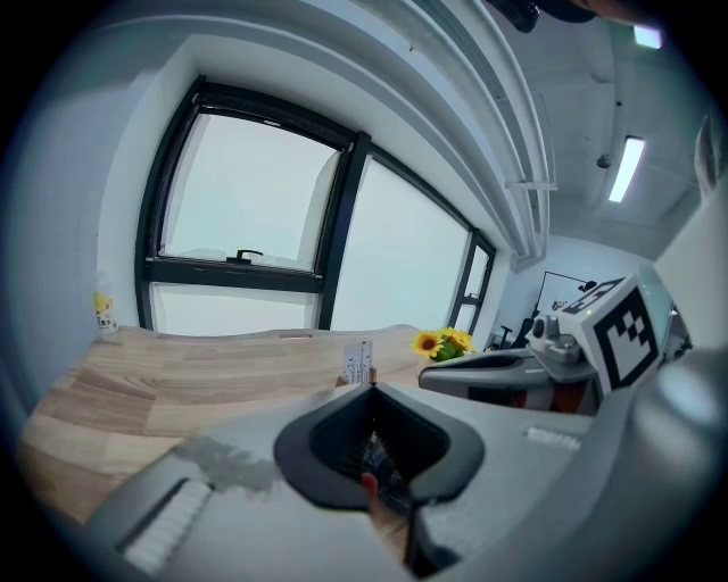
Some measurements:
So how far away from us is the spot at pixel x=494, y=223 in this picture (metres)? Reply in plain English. Roughly 1.37 meters from the viewpoint.
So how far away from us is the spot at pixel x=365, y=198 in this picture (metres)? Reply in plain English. Roughly 0.94 meters from the viewpoint.
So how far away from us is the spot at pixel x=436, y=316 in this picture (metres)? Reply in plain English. Roughly 1.70 meters from the viewpoint.
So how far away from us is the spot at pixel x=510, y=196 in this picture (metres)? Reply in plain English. Roughly 1.12 meters from the viewpoint.
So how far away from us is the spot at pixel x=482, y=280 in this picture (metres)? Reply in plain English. Roughly 2.18 meters from the viewpoint.
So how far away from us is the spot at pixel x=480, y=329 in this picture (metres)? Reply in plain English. Roughly 2.23 meters from the viewpoint.
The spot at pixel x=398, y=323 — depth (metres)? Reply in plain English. It's 1.38 meters away.
